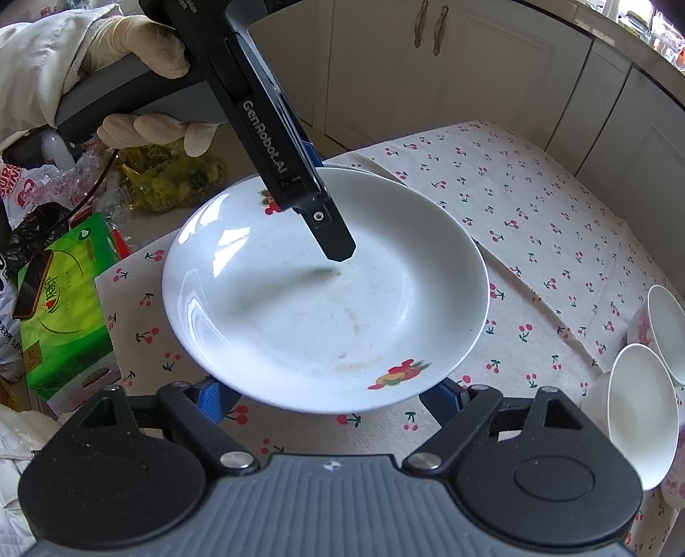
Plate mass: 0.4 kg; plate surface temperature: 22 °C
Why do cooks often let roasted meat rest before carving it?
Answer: Resting helps the meat hold on to more of its juices when it is cut.
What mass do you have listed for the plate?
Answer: 0.4 kg
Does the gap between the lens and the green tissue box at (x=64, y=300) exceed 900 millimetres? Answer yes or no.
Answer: no
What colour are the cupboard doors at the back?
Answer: White or off-white
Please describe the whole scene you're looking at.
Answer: My gripper is at the bottom of the view, by a shiny white plate with fruit decorations, and a second black gripper held by a gloved hand reaches in from the top. The surface below has a cloth printed with small red cherries, with white cups on the right. On the left are a bright green package and some plastic bags, and pale cupboards stand behind.
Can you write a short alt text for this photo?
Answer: Black grippers hold a white plate over a patterned cloth in a kitchen-like room.
